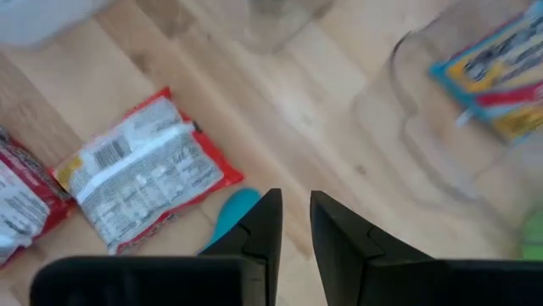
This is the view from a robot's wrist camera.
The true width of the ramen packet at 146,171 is 118 mm.
